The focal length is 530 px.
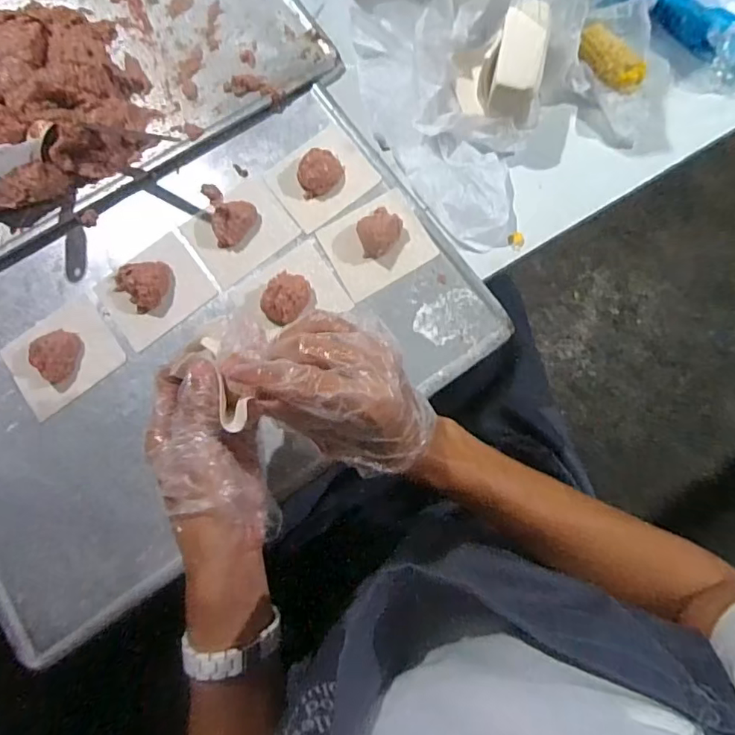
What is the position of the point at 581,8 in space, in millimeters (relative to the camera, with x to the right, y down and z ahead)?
(180, -307, 443)

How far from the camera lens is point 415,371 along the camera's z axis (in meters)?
0.442

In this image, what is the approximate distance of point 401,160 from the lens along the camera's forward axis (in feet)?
1.525

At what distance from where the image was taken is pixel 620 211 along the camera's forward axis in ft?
4.000

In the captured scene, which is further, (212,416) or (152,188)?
(152,188)

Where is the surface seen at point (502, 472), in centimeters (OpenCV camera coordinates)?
(8.2, 6.3, 35.2)

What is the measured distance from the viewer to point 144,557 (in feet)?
1.336

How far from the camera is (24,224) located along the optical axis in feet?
1.386

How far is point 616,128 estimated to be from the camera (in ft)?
1.606

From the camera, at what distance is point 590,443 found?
116.2cm

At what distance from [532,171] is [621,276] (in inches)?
32.90

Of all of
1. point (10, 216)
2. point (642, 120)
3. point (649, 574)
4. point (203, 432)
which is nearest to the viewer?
point (203, 432)

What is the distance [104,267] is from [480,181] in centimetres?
33.6

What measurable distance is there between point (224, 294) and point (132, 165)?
0.483 feet

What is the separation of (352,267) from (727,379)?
3.562 ft

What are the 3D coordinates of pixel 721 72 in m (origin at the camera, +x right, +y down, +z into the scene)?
(0.324, -0.274, 0.499)

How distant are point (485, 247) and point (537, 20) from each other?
0.189m

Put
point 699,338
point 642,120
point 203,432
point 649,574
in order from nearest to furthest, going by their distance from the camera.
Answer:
point 203,432, point 649,574, point 642,120, point 699,338

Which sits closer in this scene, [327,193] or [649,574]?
[649,574]

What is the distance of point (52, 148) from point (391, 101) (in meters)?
0.302

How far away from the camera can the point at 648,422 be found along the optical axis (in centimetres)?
117.6

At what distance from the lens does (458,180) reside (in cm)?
45.9
